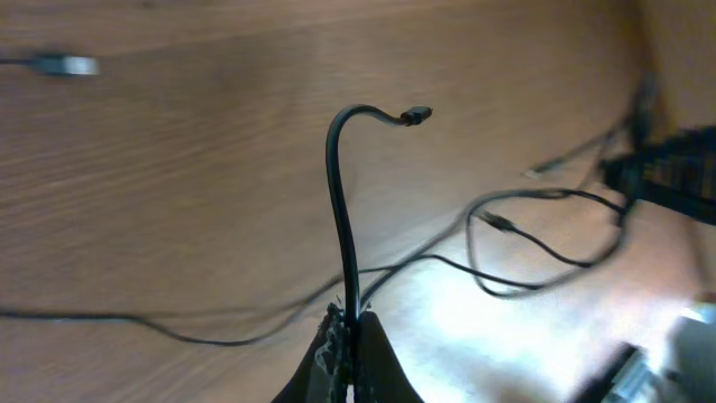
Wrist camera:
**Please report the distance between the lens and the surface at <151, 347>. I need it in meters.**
0.278 meters.

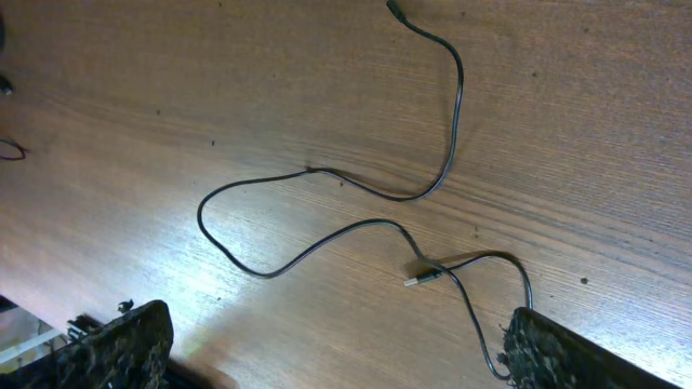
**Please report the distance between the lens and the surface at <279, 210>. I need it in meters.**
0.363 meters.

